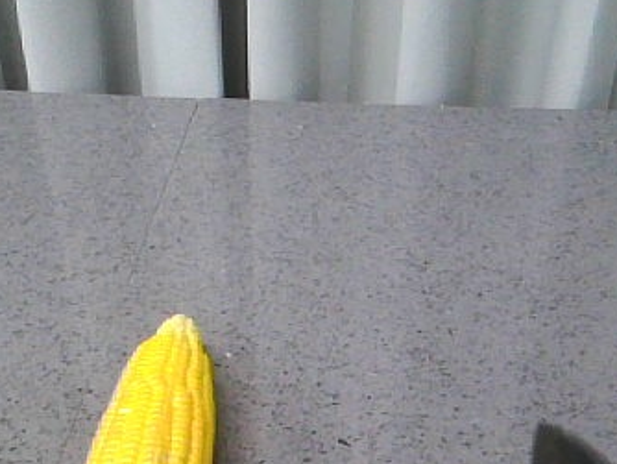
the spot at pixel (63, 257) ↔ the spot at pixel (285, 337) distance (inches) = 6
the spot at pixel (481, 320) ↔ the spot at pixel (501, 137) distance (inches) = 9
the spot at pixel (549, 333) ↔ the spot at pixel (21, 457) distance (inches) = 10
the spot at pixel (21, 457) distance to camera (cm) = 39
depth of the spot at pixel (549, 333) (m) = 0.47
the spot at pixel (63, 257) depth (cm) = 52
